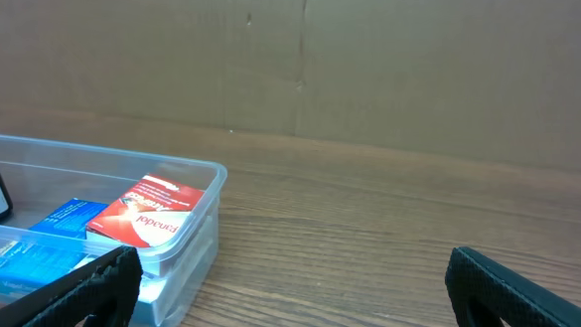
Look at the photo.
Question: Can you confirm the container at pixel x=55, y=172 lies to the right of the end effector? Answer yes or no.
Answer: No.

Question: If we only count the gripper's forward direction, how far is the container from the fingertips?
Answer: Roughly 0.248 meters.

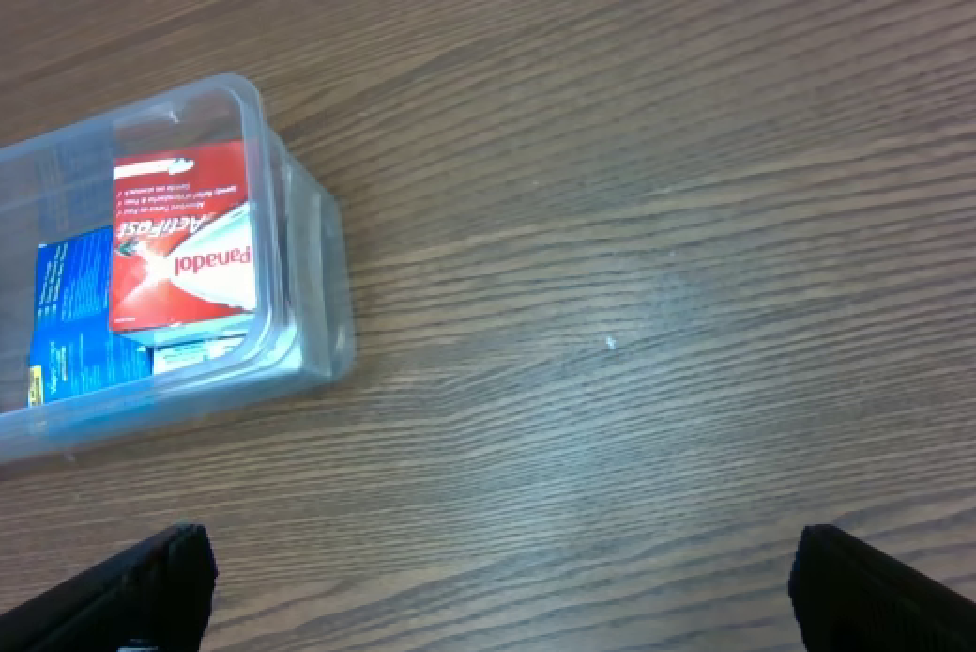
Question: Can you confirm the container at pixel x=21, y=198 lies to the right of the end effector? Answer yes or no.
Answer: No.

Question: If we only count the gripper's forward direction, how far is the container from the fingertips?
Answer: Roughly 0.243 meters.

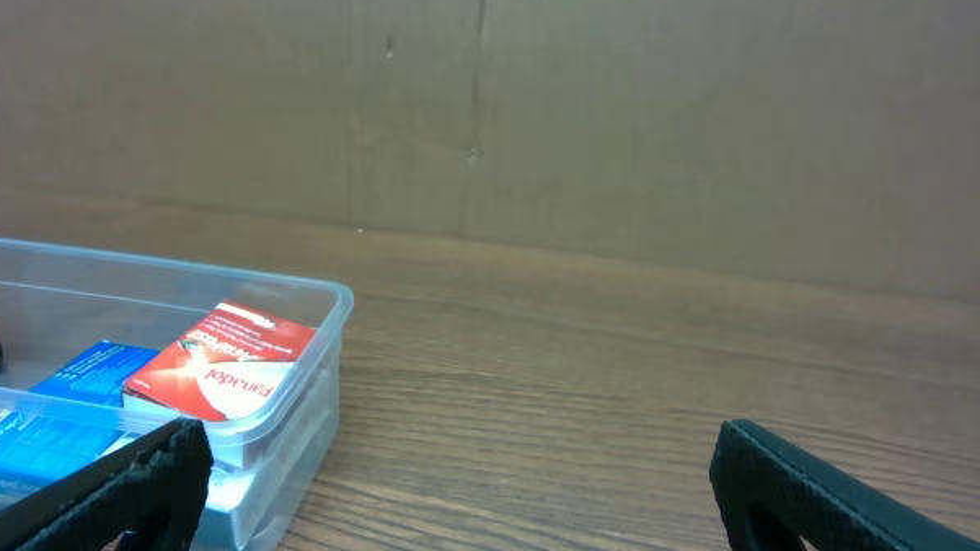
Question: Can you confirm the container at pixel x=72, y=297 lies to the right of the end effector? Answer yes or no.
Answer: No.

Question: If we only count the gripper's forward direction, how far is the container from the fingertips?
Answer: Roughly 0.249 meters.

